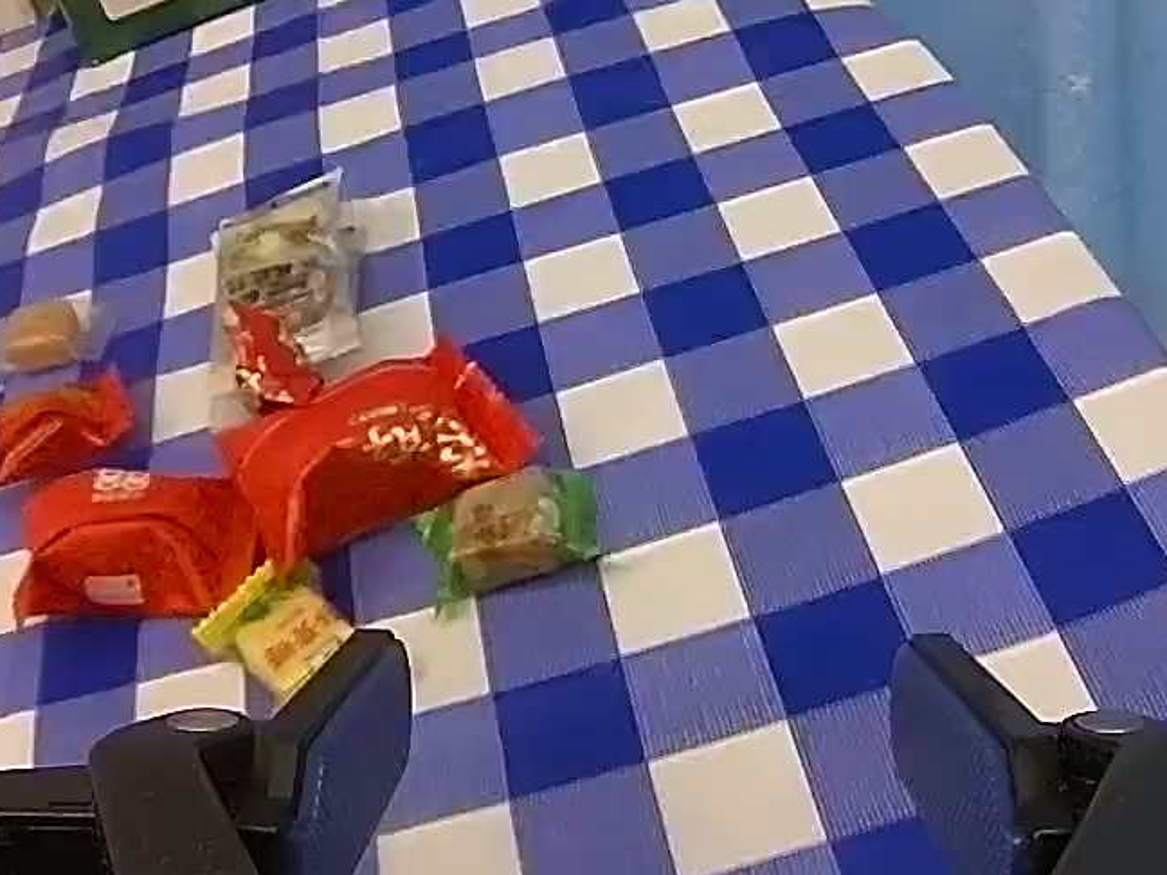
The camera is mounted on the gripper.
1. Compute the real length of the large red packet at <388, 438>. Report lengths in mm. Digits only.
64
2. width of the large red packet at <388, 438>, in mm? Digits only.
35
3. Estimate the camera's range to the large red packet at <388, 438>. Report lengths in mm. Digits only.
298
